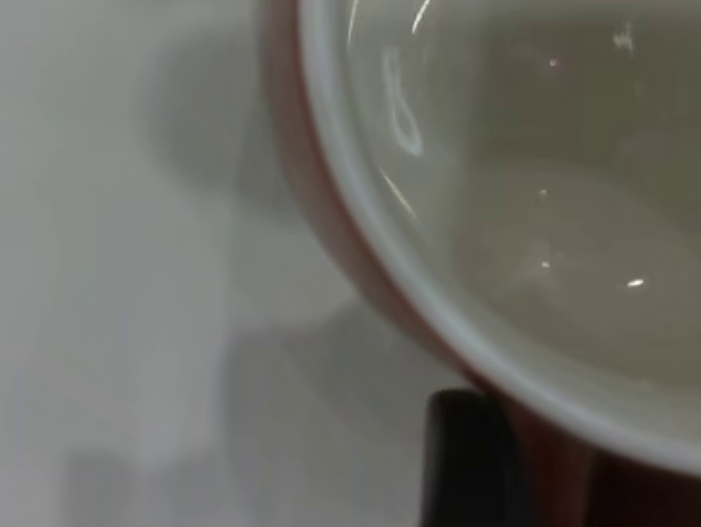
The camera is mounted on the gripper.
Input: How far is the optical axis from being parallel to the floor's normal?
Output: about 7°
